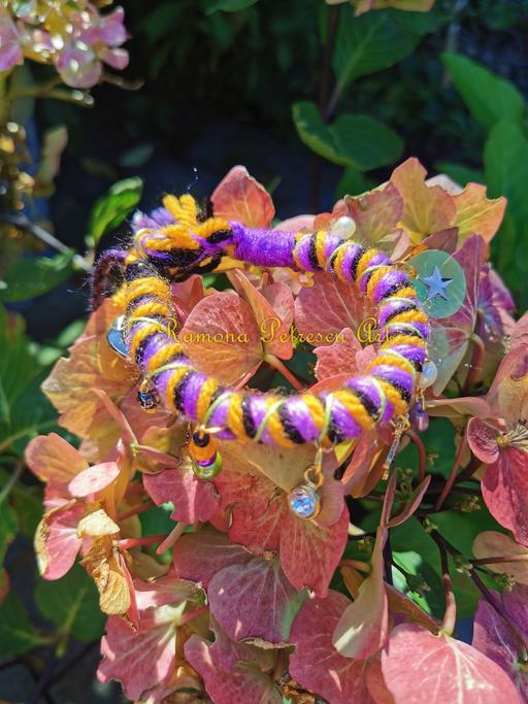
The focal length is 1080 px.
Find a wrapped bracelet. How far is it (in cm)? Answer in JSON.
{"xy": [251, 405], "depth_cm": 21.2}
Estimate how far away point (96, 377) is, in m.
0.258
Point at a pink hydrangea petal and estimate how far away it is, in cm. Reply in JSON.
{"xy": [365, 613], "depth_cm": 21.8}
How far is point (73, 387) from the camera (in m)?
0.257
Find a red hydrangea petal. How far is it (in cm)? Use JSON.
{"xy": [255, 601], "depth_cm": 22.7}
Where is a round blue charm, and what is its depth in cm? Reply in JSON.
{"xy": [438, 282], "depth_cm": 24.7}
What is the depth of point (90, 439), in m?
0.262
